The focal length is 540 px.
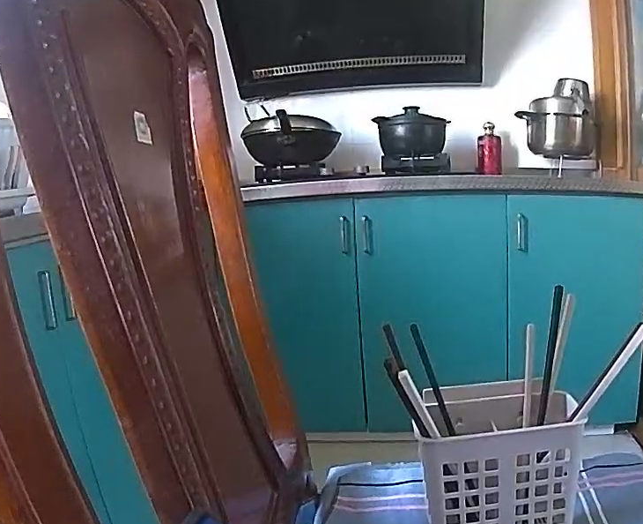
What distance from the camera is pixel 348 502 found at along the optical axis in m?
0.541

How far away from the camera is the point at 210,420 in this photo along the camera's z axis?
36.5 cm

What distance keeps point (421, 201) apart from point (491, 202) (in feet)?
0.617

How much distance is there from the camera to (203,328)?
402mm

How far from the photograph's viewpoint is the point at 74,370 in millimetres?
913

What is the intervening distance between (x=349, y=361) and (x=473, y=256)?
46.7 cm

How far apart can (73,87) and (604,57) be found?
1.935 m

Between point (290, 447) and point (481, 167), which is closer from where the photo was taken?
point (290, 447)

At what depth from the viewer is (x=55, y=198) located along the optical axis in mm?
257

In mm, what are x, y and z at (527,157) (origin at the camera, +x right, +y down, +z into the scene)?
(723, -399, 1851)

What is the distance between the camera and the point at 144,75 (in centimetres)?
37.5

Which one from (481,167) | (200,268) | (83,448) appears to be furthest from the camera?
(481,167)

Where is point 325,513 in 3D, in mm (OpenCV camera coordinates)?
(-3, 258, 522)

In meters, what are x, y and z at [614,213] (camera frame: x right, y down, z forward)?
(0.795, -0.159, 1.347)

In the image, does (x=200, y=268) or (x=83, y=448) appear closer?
(x=200, y=268)

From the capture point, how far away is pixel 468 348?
148.5 centimetres

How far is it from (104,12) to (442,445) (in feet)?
1.329

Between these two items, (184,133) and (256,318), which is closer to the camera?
(184,133)

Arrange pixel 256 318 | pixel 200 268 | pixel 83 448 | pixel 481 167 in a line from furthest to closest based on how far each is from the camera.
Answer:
pixel 481 167, pixel 83 448, pixel 256 318, pixel 200 268

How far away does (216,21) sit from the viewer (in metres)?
2.033

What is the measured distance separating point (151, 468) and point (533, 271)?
1320 mm

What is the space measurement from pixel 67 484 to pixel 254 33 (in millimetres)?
1853

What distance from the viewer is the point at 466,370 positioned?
4.910 feet
